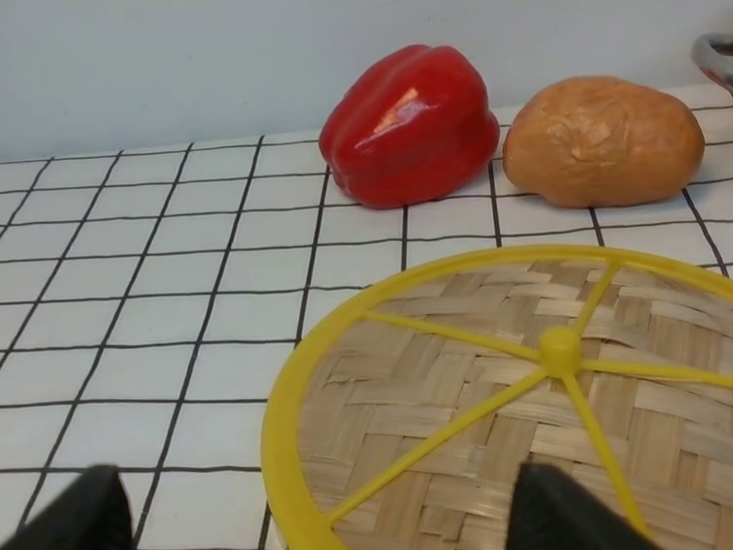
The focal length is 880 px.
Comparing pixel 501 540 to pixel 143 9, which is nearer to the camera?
pixel 501 540

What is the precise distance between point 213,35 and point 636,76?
258 millimetres

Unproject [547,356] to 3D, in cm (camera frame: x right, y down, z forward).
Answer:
(6.2, 2.8, 30.9)

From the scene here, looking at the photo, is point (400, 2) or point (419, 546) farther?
point (400, 2)

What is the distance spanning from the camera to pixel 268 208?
1.615 feet

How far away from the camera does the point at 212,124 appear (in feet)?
1.842

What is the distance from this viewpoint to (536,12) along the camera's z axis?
1.745ft

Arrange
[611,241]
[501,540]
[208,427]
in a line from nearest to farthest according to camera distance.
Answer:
[501,540], [208,427], [611,241]

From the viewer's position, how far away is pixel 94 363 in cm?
39.4

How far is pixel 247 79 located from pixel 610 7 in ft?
0.716

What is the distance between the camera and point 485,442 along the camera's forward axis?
28.8 cm

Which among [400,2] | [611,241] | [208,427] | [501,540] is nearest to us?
[501,540]

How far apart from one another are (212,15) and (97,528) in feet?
1.526

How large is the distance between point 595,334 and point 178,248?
236 mm

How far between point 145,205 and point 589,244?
0.247 meters

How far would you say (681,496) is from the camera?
0.871 ft

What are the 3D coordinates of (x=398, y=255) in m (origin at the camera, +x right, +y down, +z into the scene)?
(0.016, -0.010, 0.445)

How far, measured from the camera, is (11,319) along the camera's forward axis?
0.426 metres

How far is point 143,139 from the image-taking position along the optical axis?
0.566m

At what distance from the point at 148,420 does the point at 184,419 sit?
0.051 ft

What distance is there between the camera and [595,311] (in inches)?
13.30

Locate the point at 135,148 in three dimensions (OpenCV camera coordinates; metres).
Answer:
(-0.150, -0.083, 0.568)

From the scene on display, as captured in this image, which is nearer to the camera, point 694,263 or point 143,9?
point 694,263
